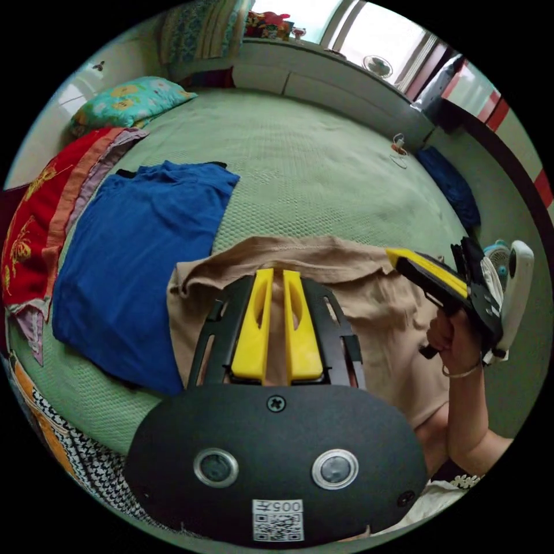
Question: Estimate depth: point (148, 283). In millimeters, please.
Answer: 137 mm.

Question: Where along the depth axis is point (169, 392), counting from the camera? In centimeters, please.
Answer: 12.0 cm.

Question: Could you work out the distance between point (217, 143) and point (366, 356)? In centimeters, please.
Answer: 50.7 cm.

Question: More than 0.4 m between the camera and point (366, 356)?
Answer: Nope.

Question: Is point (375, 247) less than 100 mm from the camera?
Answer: Nope.

